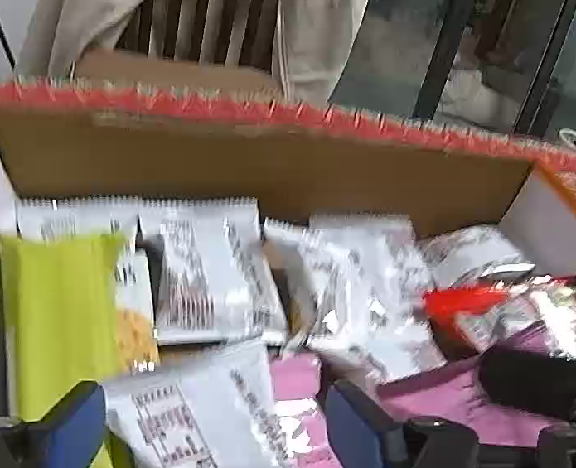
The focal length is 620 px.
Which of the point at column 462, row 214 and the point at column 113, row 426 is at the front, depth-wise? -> The point at column 113, row 426.
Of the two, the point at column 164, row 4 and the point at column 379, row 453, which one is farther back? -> The point at column 164, row 4.
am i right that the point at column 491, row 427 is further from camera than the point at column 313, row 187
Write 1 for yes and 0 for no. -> 0
